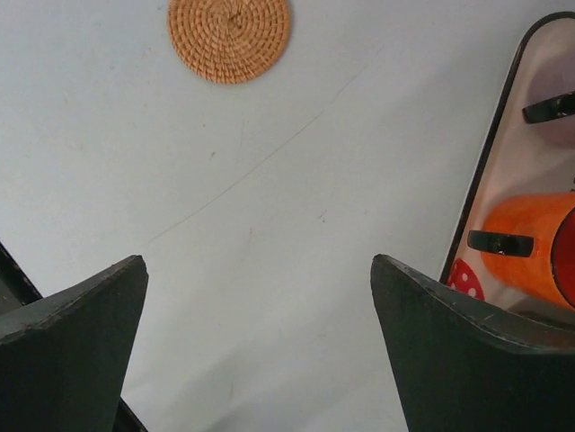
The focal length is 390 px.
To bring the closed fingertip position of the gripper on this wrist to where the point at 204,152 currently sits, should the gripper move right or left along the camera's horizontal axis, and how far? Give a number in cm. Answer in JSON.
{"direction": "left", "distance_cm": 5.9}

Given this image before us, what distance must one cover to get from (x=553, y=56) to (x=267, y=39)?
248 millimetres

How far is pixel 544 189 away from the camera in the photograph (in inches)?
14.21

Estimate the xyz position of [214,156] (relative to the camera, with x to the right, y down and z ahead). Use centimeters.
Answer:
(-6.3, -5.1, 32.5)

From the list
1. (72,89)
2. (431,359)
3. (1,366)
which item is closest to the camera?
(1,366)

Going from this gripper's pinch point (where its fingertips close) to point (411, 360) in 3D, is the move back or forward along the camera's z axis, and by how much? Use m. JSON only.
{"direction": "back", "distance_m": 0.036}

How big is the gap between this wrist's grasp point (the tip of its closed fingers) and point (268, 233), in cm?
18.5

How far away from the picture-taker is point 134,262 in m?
0.13

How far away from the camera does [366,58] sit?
337mm

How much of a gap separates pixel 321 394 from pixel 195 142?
0.814 ft

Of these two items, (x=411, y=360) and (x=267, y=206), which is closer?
(x=411, y=360)

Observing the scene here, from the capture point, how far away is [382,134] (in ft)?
1.12

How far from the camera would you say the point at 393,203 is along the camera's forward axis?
34.7 centimetres

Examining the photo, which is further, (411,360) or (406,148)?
(406,148)

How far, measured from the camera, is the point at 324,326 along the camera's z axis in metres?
0.34

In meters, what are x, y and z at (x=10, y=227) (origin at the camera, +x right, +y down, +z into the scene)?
(-0.232, 0.009, 0.305)

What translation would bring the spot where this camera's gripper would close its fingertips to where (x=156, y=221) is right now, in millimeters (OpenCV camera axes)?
(-100, -13, 172)

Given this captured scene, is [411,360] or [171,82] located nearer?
[411,360]

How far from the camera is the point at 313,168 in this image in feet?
1.10

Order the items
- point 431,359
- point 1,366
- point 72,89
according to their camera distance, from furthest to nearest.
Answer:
point 72,89, point 431,359, point 1,366

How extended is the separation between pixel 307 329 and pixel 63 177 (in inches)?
9.70

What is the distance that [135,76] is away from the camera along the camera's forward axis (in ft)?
1.03

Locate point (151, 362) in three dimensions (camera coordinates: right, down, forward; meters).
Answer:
(-0.119, 0.127, 0.326)

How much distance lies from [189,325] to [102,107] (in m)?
0.20

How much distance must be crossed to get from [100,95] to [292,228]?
0.20 metres

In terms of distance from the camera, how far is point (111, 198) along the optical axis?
0.32m
